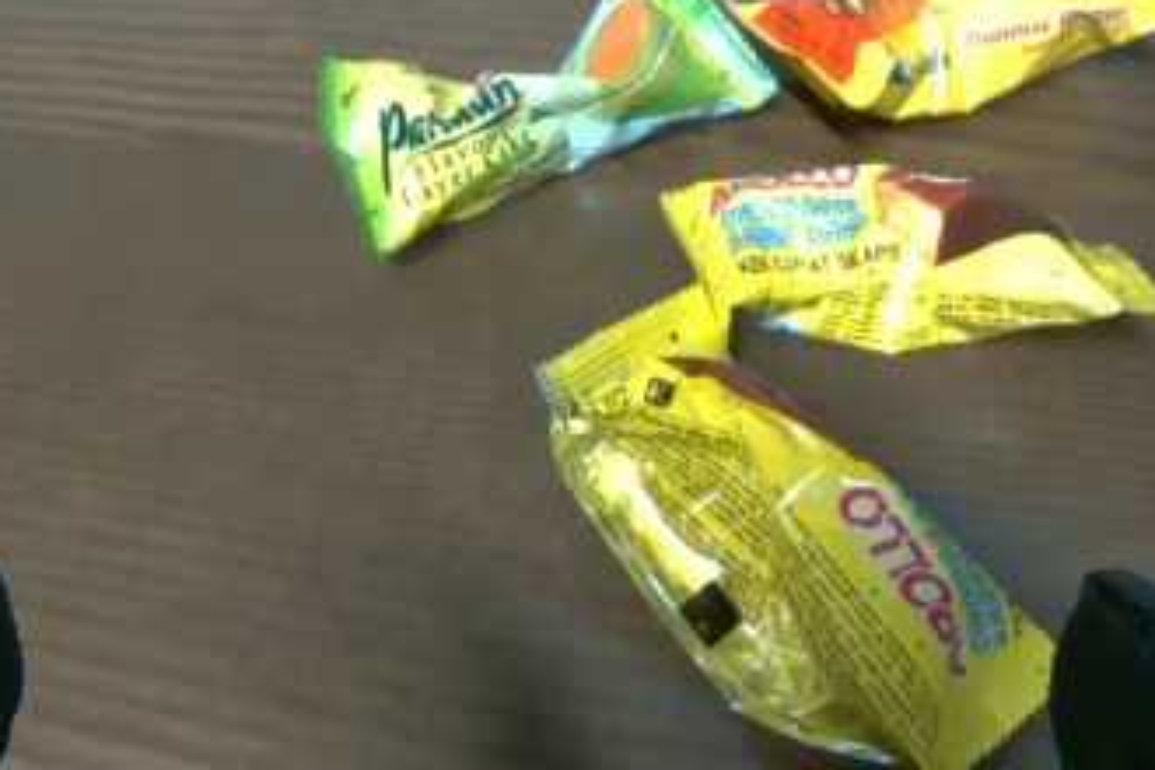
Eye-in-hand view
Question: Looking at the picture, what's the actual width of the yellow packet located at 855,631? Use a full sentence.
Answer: For the yellow packet located at 855,631, the width is 5.0 cm.

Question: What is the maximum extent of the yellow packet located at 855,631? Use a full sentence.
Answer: The physical length of the yellow packet located at 855,631 comes to roughly 10.4 cm.

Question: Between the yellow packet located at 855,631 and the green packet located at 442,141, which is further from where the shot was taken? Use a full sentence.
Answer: Of the green packet located at 442,141 and the yellow packet located at 855,631, the more remote from the camera is the green packet.

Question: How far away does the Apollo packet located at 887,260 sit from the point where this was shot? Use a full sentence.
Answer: The Apollo packet located at 887,260 sits 26.5 cm from the camera.

